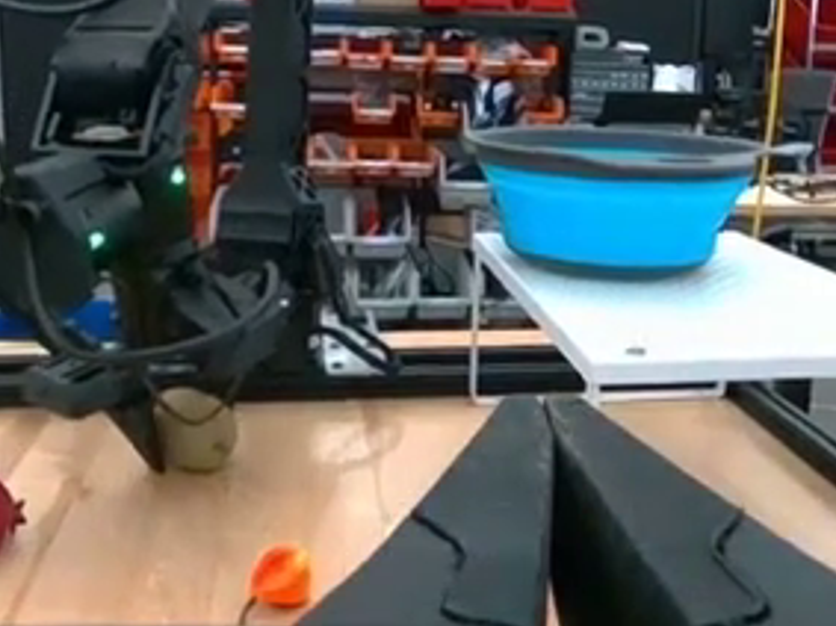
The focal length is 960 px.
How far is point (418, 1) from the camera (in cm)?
223.8
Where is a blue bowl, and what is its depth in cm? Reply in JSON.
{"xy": [612, 196], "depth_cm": 55.5}
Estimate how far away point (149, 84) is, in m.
0.53
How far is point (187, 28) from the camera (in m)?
0.56
